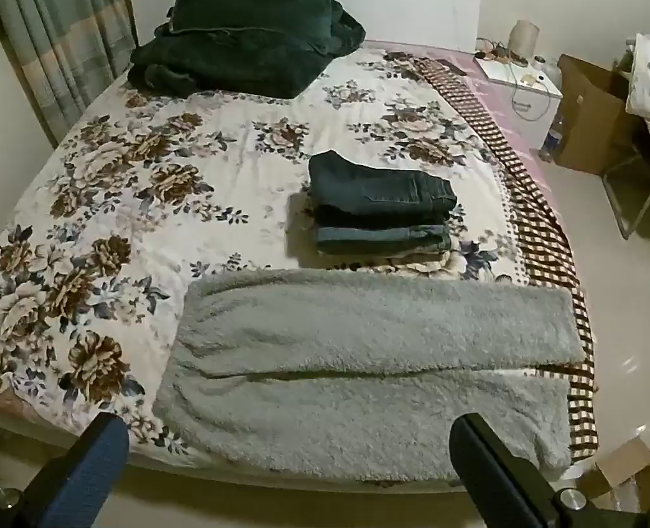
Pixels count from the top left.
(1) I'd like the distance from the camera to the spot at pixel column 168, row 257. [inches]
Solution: 34.2
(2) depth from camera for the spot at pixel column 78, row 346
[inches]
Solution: 28.7
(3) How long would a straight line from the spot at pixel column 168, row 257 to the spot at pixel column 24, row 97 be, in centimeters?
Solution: 110.1
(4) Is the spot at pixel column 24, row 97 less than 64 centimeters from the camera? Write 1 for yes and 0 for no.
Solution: 0
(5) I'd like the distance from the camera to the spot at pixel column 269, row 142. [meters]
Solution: 1.128
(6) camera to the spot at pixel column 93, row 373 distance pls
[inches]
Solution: 27.8
